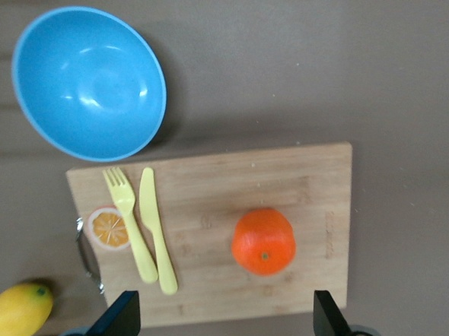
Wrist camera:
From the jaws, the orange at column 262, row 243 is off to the right as seen in the photo.
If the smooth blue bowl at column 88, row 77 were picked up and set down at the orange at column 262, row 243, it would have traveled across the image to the right.
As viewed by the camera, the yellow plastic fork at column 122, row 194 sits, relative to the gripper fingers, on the left.
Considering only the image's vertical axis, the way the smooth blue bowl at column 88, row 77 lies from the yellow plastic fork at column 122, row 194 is up.
